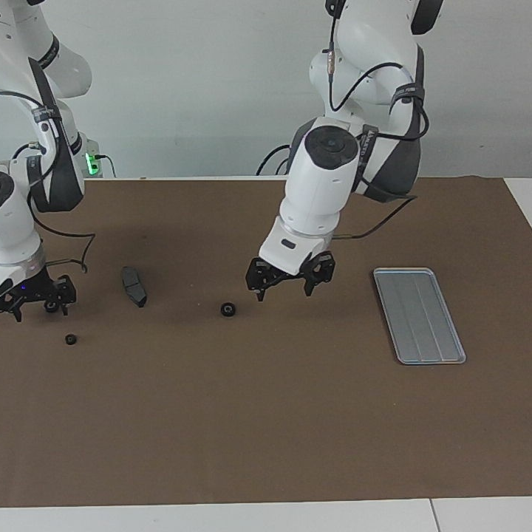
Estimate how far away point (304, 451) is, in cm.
83.3
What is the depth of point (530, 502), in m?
0.80
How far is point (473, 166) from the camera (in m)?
2.12
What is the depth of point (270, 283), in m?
0.78
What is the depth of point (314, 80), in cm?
117.5
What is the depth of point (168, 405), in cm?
87.8
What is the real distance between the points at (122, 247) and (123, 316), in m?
0.19
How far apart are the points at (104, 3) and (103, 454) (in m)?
1.36
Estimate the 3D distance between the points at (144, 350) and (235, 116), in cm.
121.4
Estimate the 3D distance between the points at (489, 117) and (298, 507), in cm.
184.0
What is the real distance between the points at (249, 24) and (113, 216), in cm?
87.2
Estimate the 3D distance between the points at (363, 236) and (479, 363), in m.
0.38
